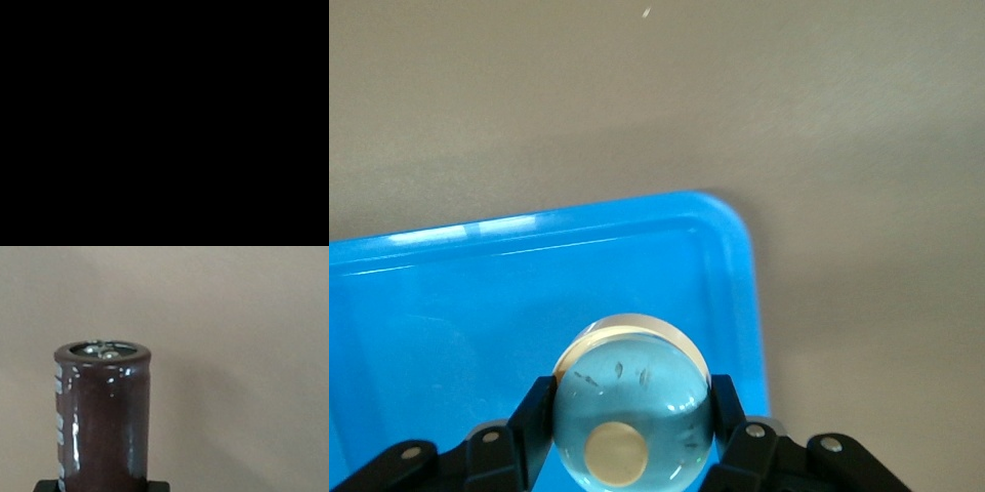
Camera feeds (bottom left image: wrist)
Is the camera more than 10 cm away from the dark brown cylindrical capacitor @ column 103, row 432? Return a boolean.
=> true
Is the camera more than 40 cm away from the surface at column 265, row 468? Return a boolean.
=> false
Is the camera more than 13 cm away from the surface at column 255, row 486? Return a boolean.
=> true
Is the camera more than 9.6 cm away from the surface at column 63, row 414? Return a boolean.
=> true
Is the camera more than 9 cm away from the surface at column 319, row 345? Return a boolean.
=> true
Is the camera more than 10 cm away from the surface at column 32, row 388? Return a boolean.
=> true
